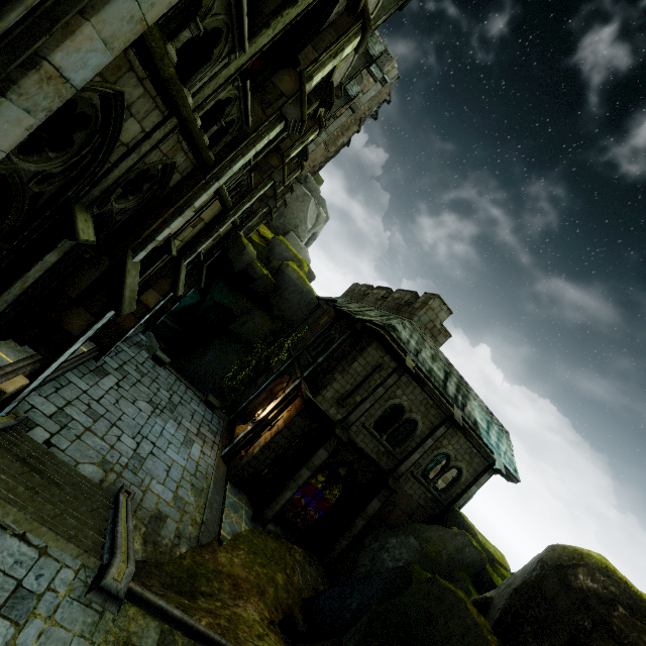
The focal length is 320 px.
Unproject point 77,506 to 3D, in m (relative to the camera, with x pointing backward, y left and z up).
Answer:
(-7.29, 5.54, -4.13)

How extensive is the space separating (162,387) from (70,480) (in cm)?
857

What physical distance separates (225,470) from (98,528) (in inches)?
345

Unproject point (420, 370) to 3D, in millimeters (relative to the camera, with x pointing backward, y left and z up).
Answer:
(-15172, -4575, -2252)

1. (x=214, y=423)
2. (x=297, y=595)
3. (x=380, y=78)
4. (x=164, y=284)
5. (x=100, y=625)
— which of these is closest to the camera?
(x=100, y=625)

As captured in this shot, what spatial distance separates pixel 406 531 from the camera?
15039 mm

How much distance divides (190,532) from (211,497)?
220 centimetres

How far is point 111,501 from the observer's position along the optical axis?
29.9 feet

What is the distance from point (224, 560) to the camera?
411 inches

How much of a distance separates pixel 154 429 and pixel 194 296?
49.0 ft

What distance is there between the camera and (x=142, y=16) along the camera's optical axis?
2.88m

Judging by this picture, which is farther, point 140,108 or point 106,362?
point 106,362

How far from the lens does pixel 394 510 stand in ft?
51.8

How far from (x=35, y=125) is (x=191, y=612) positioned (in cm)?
923

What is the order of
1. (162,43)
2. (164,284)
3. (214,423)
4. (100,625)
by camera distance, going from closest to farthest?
(162,43) < (100,625) < (164,284) < (214,423)

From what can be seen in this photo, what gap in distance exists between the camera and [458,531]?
554 inches

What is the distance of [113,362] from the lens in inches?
586

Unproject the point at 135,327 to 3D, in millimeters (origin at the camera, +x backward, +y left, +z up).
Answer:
(-14469, 8387, -203)

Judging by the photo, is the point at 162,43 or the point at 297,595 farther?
the point at 297,595

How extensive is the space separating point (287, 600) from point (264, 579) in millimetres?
1052

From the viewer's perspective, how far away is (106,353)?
45.5 ft

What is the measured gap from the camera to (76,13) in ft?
8.23

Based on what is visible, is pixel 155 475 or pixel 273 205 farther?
pixel 273 205
